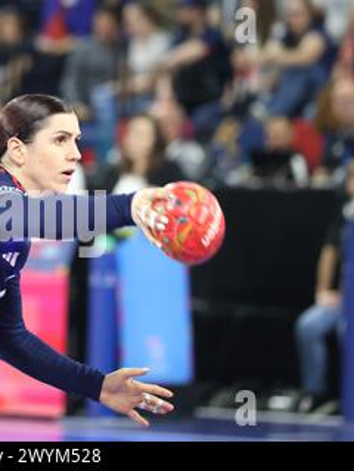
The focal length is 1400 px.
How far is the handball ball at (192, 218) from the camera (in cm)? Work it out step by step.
Edges: (188, 181), (188, 265)
True span ~ 25.5 cm
Span in the image = 265 - 181 = 84 px
Depth = focal length * true span / span in the image = 1400 * 25.5 / 84 = 425.0 cm
